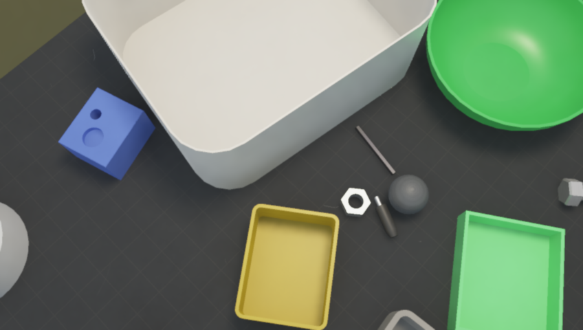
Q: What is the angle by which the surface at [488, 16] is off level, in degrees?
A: 39°
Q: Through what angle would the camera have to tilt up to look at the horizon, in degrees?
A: 72°
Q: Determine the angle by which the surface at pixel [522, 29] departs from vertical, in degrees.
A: 57°
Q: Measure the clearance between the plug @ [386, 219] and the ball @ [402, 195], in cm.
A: 0.5 cm
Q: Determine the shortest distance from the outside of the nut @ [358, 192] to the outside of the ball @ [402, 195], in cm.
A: 1.9 cm
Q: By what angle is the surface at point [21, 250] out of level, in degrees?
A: 90°
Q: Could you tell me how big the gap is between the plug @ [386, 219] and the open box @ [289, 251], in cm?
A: 4.6 cm
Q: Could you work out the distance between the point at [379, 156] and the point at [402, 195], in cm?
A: 6.2 cm
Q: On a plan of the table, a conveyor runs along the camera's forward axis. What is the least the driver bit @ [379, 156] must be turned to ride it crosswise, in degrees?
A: 55°
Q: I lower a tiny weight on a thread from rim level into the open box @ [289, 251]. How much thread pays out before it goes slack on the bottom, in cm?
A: 4.0 cm
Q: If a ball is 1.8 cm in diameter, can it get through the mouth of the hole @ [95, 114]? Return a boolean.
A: False
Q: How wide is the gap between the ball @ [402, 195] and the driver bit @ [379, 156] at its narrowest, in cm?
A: 1.2 cm
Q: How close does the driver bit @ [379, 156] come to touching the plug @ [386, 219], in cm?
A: 2.9 cm
